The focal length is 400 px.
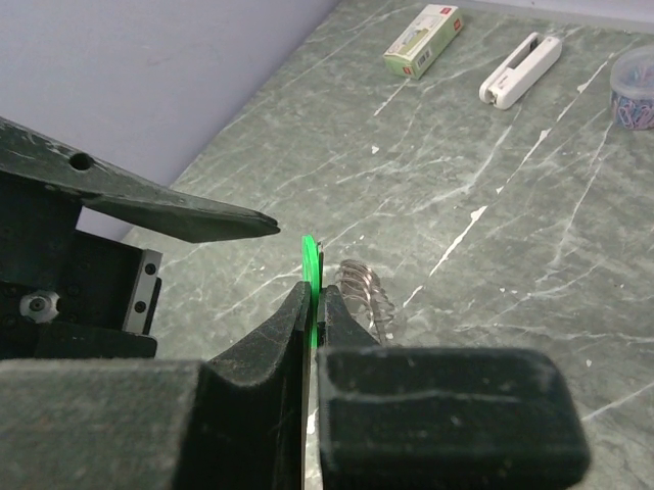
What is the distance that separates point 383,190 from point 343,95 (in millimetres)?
212

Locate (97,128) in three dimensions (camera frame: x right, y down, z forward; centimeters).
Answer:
(-37.8, -18.2, 63.4)

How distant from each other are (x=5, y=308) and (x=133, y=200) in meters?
0.068

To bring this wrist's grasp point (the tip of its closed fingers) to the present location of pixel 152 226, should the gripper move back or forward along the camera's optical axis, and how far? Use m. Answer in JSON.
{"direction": "forward", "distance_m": 0.029}

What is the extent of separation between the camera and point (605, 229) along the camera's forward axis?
1.228ft

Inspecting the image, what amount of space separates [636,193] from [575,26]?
0.258 m

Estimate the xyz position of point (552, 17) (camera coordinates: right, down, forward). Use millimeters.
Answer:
(289, -298, 526)

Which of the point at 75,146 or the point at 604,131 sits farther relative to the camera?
the point at 75,146

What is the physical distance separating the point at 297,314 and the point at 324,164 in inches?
19.36

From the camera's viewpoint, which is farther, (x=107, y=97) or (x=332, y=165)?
(x=107, y=97)

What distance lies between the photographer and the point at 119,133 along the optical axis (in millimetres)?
659

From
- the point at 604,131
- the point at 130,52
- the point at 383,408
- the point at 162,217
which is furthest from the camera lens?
the point at 130,52

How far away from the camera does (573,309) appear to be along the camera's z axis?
35.5 centimetres

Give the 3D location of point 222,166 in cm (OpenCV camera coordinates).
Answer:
(-19.3, -13.0, 69.1)

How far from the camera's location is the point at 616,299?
34.4cm

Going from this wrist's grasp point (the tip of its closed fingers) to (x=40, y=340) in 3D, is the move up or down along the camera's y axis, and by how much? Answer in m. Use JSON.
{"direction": "down", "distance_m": 0.024}

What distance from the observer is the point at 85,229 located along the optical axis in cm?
69.5

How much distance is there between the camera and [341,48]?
2.292 ft

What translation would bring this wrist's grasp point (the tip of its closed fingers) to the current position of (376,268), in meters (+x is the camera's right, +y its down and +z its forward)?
(0.051, 0.014, 0.314)

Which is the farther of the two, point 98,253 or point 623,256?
point 623,256

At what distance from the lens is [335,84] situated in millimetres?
658

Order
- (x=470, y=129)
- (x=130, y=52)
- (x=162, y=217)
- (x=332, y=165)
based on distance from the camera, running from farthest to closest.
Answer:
(x=130, y=52), (x=332, y=165), (x=470, y=129), (x=162, y=217)

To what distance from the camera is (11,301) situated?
161 millimetres

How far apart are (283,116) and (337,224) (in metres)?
0.263

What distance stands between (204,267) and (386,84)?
1.266ft

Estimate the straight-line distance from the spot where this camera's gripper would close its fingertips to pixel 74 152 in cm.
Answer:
11.6

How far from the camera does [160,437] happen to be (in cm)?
3.0
